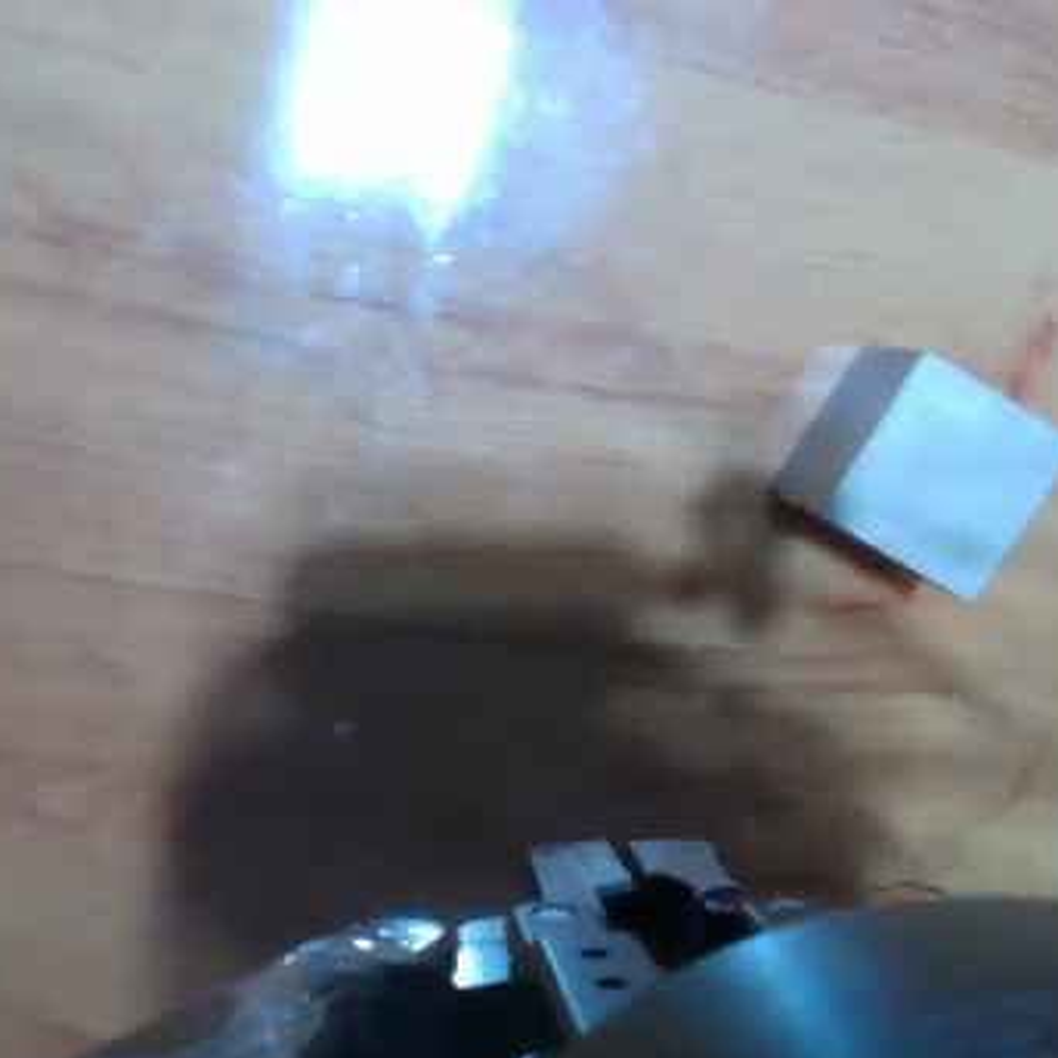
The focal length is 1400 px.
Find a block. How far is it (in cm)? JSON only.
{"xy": [926, 465], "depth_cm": 36.6}
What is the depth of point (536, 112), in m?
0.398
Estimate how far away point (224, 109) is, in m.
0.399
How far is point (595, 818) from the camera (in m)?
0.433
